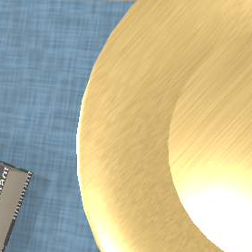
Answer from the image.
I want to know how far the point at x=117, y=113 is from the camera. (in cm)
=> The depth is 32.2 cm.
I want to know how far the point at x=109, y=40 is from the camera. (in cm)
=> The depth is 32.6 cm.
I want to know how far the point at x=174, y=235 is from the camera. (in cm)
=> The depth is 31.0 cm.
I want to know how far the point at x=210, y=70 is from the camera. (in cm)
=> The depth is 32.3 cm.
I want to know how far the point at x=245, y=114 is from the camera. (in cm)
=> The depth is 31.5 cm.
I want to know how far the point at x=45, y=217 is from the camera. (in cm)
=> The depth is 33.6 cm.
